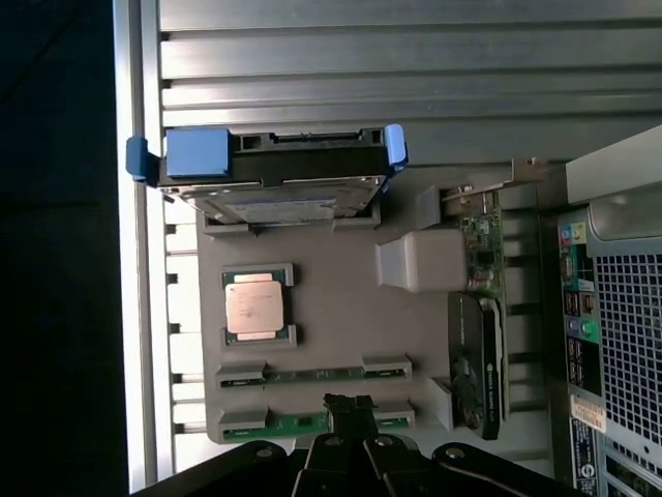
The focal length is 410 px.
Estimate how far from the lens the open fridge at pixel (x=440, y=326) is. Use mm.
no open fridge in this image
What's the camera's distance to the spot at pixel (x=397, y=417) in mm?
300mm
